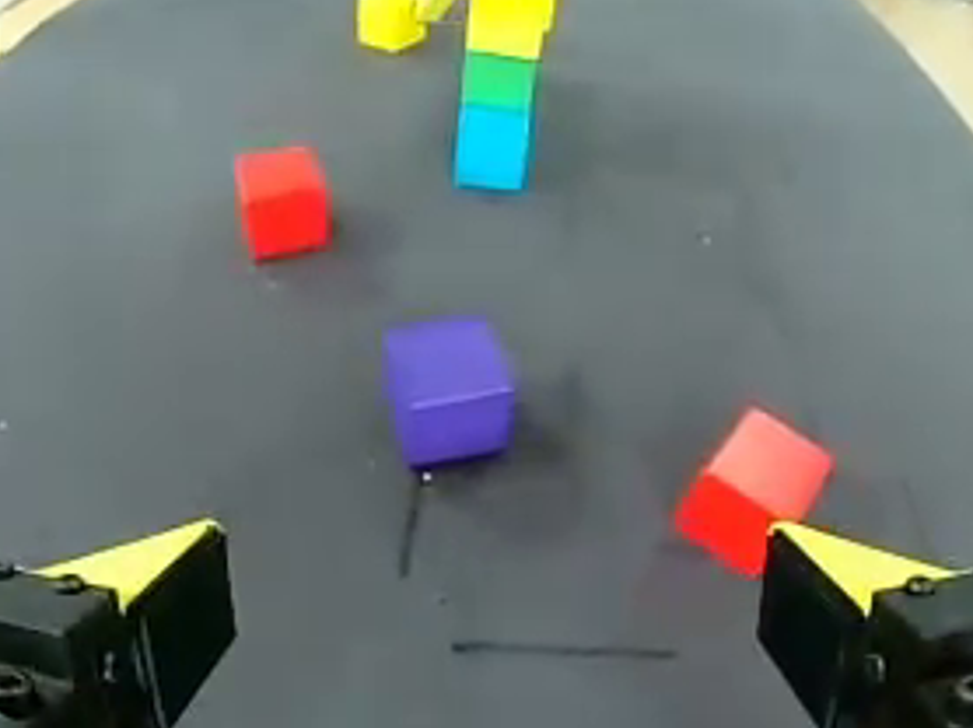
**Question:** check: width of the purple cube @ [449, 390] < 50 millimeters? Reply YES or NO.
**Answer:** YES

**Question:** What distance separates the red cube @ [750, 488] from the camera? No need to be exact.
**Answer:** That's 179 millimeters.

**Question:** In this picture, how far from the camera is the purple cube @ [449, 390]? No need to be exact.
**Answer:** The camera is 196 millimeters from the purple cube @ [449, 390].

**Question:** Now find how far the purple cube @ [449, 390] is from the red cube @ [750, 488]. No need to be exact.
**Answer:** 83 millimeters

